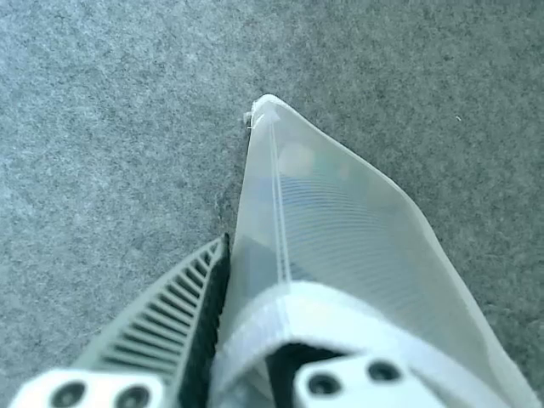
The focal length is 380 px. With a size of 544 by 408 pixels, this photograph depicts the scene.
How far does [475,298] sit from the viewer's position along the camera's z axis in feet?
0.92

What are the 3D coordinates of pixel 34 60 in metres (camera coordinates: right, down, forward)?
(-0.144, -0.089, 0.233)

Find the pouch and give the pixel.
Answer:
[331, 229]

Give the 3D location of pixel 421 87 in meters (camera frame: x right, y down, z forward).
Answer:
(0.107, -0.085, 0.276)

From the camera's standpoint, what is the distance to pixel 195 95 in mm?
248

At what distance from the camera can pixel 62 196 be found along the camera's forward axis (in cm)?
23.5

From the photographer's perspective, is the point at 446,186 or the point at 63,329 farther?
the point at 446,186

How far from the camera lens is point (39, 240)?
233 millimetres

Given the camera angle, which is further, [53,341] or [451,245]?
[451,245]

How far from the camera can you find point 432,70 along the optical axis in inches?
10.91

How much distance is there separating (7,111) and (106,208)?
81mm

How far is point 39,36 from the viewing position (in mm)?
233

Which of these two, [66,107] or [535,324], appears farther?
[535,324]

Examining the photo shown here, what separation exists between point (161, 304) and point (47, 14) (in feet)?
0.74

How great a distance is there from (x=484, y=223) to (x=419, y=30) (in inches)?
5.82

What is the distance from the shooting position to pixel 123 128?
24.1 cm

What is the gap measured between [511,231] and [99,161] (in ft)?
0.96

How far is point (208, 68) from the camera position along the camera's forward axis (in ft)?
0.82
